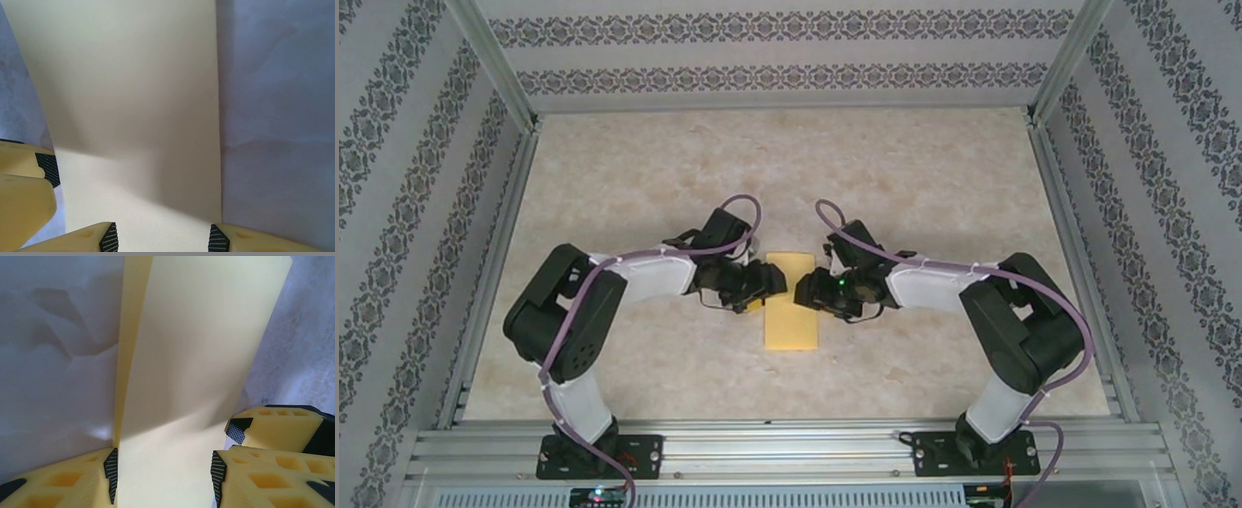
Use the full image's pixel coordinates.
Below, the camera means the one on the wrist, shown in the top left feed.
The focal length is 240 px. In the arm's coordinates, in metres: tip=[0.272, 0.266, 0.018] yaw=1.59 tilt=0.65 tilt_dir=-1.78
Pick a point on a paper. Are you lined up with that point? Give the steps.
Paper: at (128, 84)
Going straight down, the gripper lands at: (178, 222)
Error right in the picture ≈ -0.024 m
Error up in the picture ≈ 0.054 m
Picture right, in the arm's axes = (cos(yaw), sin(yaw)) = (cos(1.59), sin(1.59)) = (-0.019, 1.000)
Picture up, in the arm's axes = (-sin(yaw), cos(yaw)) = (-1.000, -0.019)
Move = error right × picture right + error up × picture up = -0.024 × (-0.019, 1.000) + 0.054 × (-1.000, -0.019) = (-0.054, -0.025) m
Goal = tip + move = (0.272, 0.266) + (-0.054, -0.025) = (0.218, 0.241) m
Distance to move = √((-0.054)² + (-0.025)²) = 0.060 m
Lined up (within 0.02 m)? 0.060 ≥ 0.02, so no
